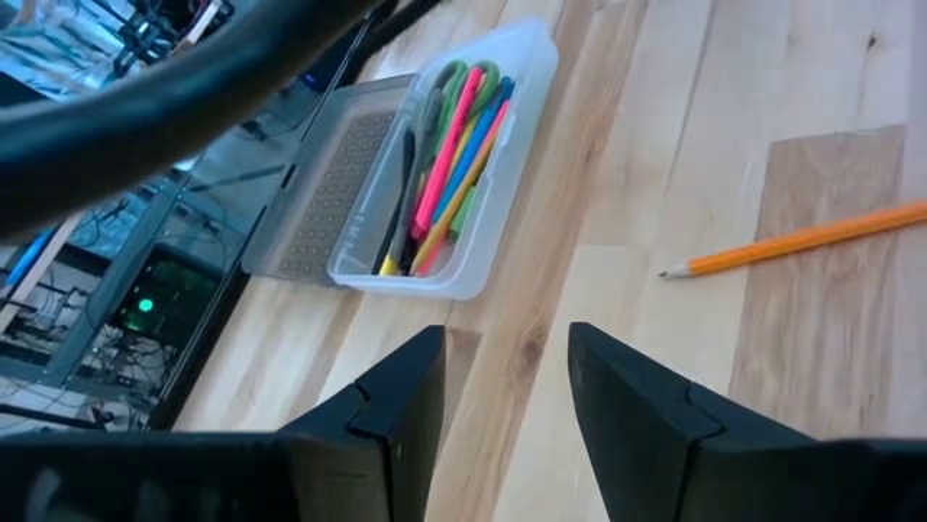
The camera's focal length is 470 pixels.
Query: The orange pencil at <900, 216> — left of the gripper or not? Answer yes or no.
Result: no
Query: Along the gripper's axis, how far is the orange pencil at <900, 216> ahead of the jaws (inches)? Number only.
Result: 2.9
